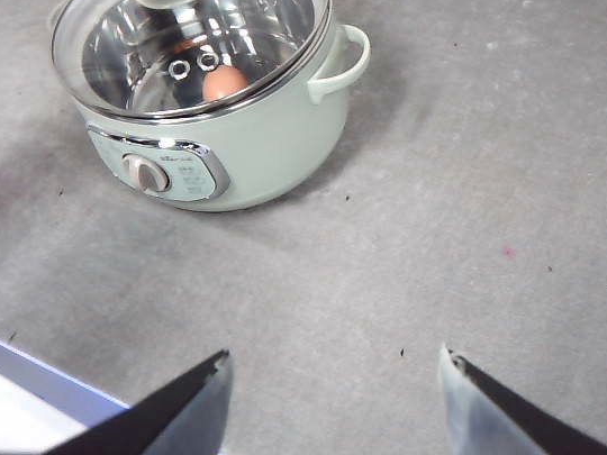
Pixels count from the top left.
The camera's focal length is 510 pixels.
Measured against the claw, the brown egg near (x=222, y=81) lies left.
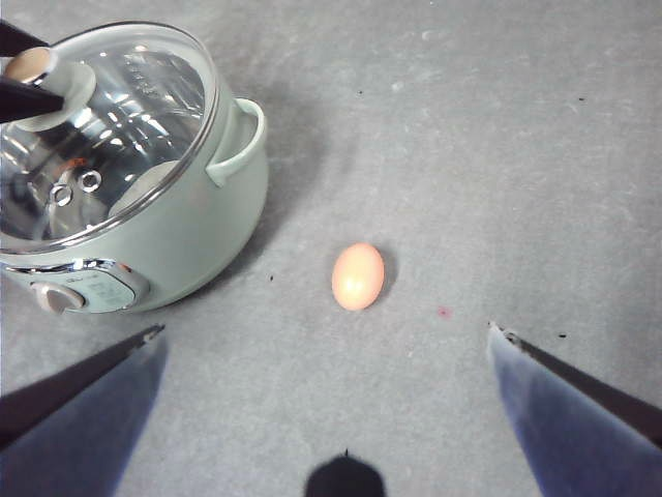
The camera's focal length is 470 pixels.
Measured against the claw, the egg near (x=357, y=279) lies right.
